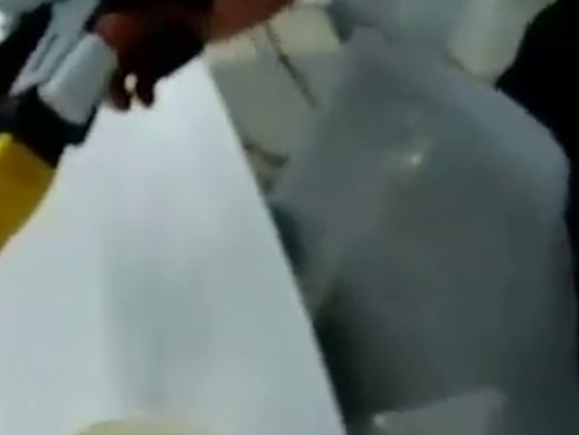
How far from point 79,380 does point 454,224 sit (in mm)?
246

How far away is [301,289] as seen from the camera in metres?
0.290

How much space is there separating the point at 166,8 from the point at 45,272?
0.222m

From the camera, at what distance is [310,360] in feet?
0.802

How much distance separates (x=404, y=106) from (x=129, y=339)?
0.748ft

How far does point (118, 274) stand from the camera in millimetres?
276

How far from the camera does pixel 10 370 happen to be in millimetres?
219

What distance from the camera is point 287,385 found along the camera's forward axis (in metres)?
0.232

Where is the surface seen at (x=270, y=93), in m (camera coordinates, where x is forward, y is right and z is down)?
(1.029, -0.038, -0.321)

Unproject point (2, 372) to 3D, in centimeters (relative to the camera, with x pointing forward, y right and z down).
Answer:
(21.7, -19.6, 10.1)

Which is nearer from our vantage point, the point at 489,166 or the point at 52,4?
the point at 52,4

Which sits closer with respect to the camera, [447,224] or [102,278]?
[447,224]

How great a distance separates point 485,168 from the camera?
0.660 ft

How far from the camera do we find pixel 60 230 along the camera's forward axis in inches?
11.87

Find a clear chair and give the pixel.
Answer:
[449, 278]

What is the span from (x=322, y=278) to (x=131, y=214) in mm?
159

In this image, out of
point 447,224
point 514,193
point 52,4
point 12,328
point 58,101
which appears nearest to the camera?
point 58,101

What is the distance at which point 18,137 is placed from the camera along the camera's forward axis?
0.359 feet
